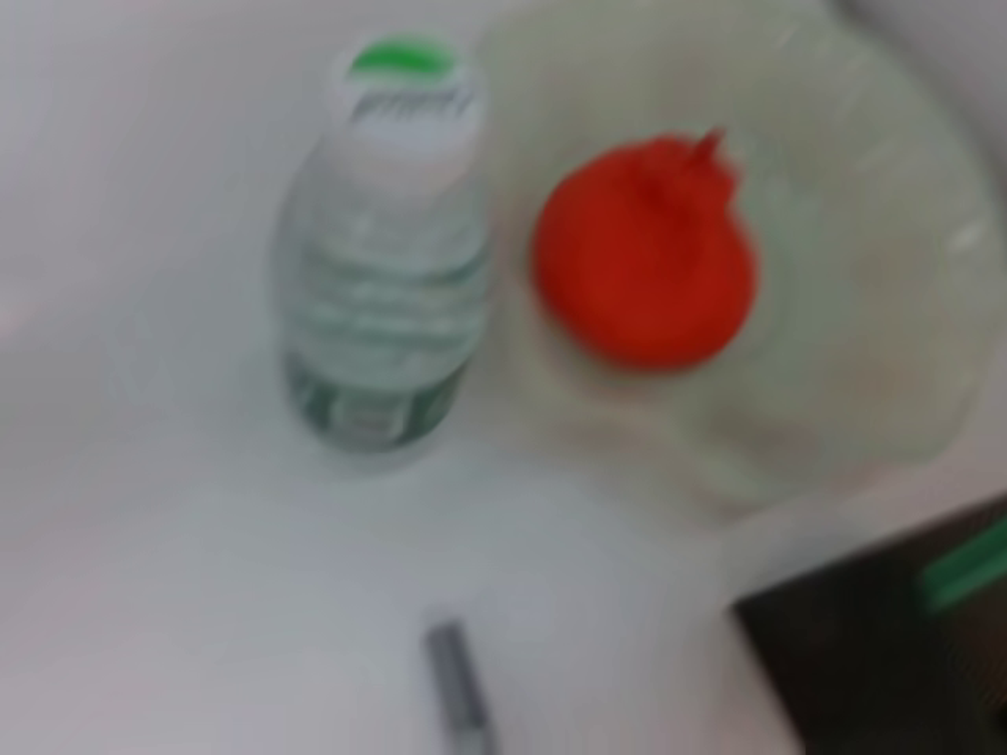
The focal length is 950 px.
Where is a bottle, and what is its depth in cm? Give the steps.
Location: (386, 268)
Edges: (274, 242), (490, 242)
Apparent size = 490 - 274 = 216 px
True size ≈ 5.5 cm
Depth = focal length · true size / apparent size = 950 · 5.5 / 216 = 24.2 cm
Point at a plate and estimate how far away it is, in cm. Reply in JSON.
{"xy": [881, 315], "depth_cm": 38.0}
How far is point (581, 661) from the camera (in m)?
0.326
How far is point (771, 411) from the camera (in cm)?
37.1
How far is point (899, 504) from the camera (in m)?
0.371
